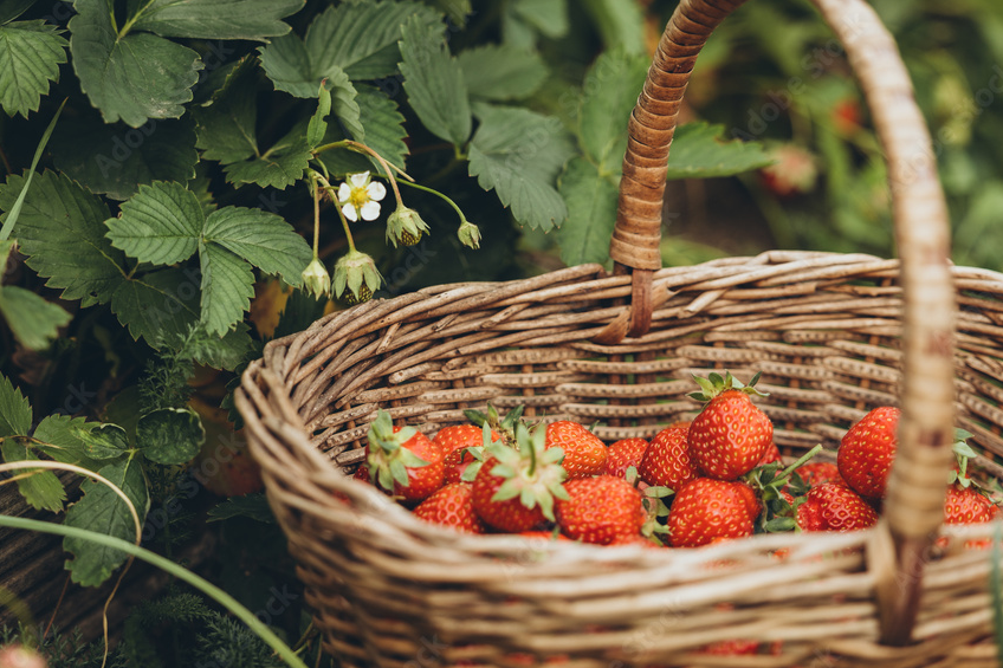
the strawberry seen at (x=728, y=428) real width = 3.1 centimeters.
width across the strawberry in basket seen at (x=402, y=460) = 2.5 centimeters.
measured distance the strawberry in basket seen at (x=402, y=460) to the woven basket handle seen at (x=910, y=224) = 18.8 centimeters.
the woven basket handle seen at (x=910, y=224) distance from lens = 28.9 centimeters.
